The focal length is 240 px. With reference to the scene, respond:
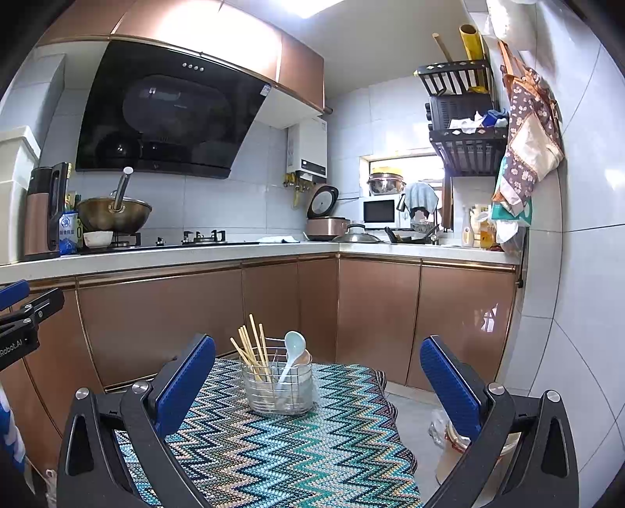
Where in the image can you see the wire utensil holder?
(279, 389)

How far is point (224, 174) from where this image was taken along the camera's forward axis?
123.3 centimetres

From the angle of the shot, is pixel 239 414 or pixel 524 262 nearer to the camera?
pixel 239 414

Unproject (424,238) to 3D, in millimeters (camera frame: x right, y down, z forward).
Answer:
(636, -166, 1335)

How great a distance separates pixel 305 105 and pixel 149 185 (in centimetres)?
100.0

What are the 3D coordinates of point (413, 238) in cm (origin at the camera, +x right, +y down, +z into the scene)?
(60.4, -17.2, 144.9)

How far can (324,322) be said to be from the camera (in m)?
1.23

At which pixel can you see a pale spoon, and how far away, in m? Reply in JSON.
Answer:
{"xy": [291, 351], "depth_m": 0.452}

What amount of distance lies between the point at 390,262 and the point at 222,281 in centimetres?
74.6

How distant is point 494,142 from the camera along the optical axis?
0.73 meters

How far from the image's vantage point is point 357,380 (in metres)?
0.58

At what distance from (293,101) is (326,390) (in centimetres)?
142.9

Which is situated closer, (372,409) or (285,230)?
(372,409)

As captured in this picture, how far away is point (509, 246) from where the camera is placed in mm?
679

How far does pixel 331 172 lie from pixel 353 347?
1385 mm

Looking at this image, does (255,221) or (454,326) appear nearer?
(454,326)

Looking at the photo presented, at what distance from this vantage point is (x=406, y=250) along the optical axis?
41.07 inches

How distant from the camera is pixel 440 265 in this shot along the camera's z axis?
3.128 feet

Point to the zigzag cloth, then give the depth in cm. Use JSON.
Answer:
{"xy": [273, 449], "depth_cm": 33.5}

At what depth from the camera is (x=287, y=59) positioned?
3.337 feet
